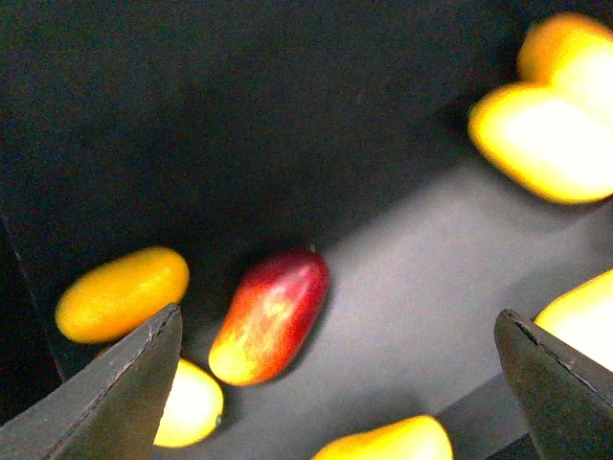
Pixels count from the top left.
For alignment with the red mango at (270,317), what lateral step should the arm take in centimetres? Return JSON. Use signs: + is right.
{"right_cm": -3.4}
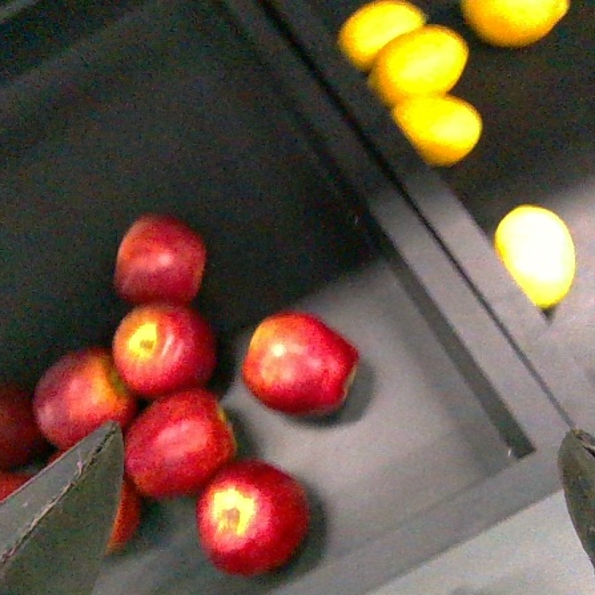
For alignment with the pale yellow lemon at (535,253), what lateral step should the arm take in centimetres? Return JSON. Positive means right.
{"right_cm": 16.0}
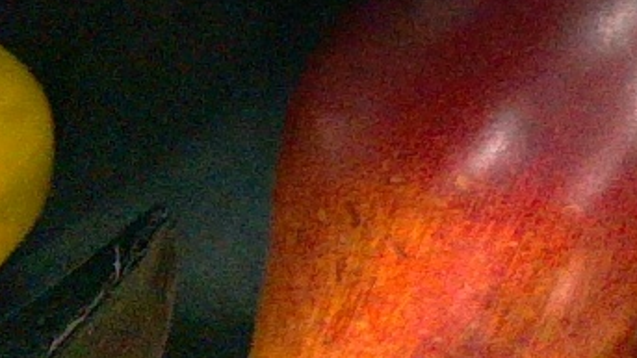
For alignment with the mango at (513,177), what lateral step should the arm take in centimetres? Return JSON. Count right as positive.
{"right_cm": 0.3}
